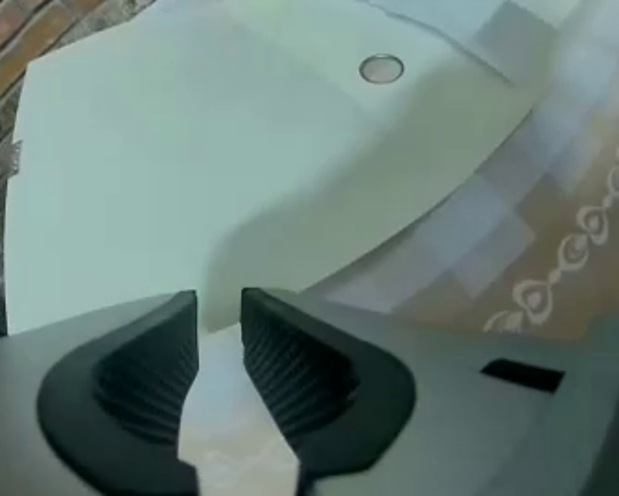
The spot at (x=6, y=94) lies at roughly 24.4cm from the camera.
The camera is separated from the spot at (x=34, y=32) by 20.1cm.
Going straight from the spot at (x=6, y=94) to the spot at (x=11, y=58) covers 7.8cm.
